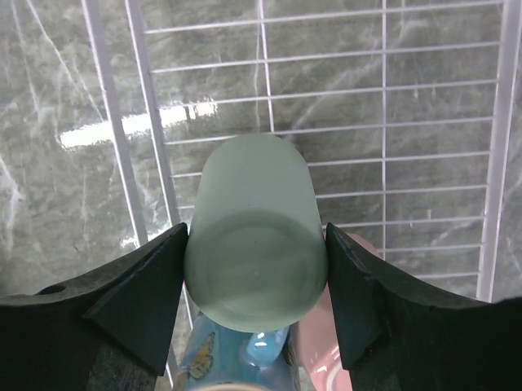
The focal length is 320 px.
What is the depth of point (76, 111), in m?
0.283
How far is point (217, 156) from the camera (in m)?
0.177
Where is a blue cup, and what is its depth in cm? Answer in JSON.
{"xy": [222, 358], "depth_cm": 19.0}
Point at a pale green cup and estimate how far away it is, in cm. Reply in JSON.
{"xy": [256, 262], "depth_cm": 12.6}
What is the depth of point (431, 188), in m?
0.301
